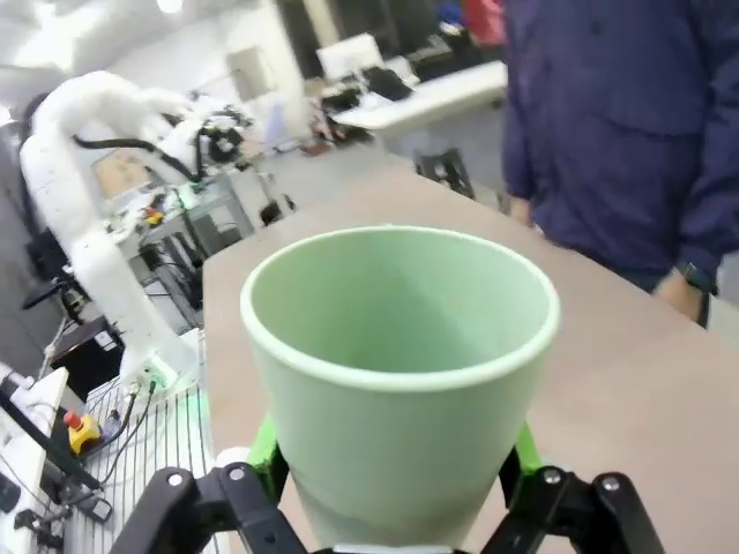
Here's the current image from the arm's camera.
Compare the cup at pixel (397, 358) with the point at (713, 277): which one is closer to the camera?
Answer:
the cup at pixel (397, 358)
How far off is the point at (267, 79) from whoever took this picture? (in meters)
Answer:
5.06 m
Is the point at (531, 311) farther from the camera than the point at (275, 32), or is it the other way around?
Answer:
the point at (275, 32)
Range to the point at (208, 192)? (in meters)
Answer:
2.25 m
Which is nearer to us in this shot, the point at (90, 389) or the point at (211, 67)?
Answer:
the point at (90, 389)
